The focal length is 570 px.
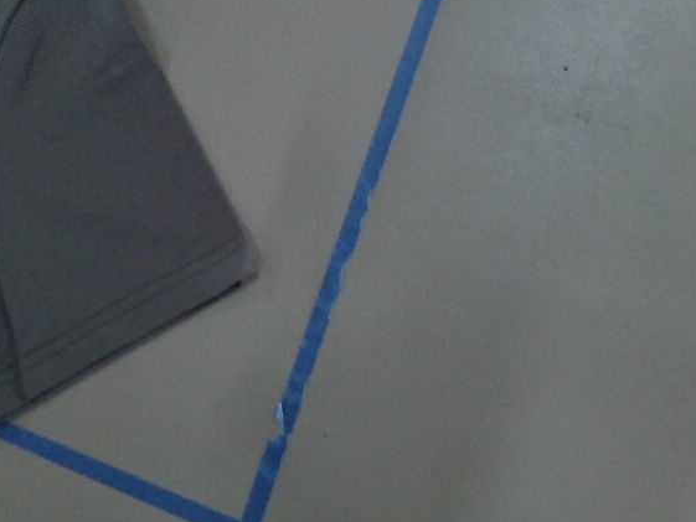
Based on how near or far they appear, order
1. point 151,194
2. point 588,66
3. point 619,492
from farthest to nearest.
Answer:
point 151,194
point 588,66
point 619,492

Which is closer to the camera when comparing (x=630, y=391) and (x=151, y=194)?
(x=630, y=391)

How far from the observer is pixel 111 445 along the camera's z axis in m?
0.295

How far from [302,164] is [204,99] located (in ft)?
0.217

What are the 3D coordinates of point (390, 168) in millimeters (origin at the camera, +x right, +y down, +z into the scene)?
(22, -48, 291)

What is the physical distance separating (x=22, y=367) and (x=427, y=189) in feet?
0.763

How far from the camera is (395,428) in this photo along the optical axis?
0.278 meters

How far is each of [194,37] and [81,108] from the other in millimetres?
74

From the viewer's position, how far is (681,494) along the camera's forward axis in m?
0.259

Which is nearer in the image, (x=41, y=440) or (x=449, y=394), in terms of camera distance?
(x=449, y=394)

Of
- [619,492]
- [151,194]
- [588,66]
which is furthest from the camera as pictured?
[151,194]

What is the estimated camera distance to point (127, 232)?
0.307 meters

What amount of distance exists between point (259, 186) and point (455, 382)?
0.140m

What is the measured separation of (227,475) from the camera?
0.939ft

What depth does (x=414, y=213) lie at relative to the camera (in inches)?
11.31

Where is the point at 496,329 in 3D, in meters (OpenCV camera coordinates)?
(0.072, 0.033, 0.276)

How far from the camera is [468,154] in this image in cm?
28.7

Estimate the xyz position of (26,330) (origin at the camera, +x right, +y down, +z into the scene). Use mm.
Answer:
(-172, 37, 309)

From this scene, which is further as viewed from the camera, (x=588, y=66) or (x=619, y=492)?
(x=588, y=66)

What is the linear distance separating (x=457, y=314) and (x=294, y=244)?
3.49 inches

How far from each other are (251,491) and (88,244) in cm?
15.5

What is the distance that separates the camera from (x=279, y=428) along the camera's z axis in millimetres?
285

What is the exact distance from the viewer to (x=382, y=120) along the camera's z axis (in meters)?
0.294
